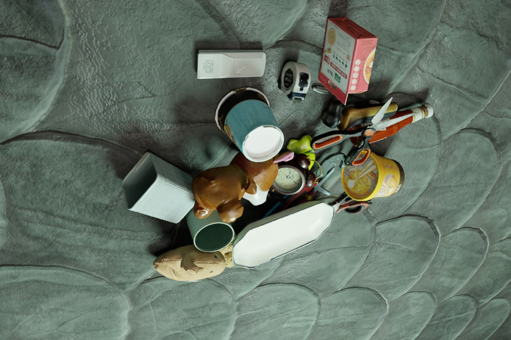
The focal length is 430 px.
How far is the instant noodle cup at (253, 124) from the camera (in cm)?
80.8
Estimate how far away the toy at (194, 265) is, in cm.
92.4
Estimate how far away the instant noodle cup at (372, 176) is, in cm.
104.0
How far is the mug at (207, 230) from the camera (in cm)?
92.0
